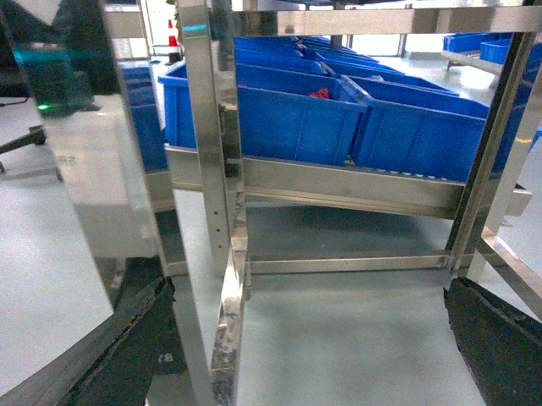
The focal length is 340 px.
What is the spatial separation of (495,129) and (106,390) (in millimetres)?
849

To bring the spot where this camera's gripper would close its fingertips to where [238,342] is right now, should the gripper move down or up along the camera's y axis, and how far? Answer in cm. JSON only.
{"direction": "down", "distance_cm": 18.4}

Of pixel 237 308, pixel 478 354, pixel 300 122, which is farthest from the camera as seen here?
pixel 300 122

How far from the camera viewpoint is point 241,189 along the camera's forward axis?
2.326 ft

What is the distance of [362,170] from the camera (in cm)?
84.0

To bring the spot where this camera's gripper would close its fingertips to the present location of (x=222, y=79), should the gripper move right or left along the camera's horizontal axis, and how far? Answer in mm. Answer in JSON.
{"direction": "left", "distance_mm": 103}

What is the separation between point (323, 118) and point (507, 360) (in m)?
0.77

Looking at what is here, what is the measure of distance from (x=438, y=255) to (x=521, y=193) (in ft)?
0.84

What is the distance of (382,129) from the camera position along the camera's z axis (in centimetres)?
82.5

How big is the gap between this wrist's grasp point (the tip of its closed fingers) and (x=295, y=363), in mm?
680

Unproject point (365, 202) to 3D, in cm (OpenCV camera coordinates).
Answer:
(22.8, -2.0, 87.3)

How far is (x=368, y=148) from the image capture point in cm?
85.2

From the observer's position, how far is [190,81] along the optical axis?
0.65 metres

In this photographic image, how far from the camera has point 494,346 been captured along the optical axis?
0.261 feet

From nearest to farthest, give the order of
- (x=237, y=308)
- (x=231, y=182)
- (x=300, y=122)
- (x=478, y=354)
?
(x=478, y=354) < (x=237, y=308) < (x=231, y=182) < (x=300, y=122)

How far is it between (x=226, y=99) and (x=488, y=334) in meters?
0.58

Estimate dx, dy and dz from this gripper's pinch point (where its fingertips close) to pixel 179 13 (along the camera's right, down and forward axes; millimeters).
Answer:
(-177, -366, 485)

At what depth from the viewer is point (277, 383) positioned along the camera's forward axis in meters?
0.67

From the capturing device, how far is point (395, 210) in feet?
2.90

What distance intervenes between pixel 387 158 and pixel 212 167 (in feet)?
1.46

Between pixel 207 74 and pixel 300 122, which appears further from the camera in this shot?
pixel 300 122

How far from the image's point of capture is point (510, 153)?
2.249 ft

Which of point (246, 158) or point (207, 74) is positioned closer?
point (207, 74)

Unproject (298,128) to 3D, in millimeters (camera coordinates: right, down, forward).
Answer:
(52, -197, 809)

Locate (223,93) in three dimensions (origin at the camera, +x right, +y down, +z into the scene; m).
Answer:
(-0.092, -0.206, 0.596)

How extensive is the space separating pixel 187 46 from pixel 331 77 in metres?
0.68

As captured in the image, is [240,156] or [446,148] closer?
[240,156]
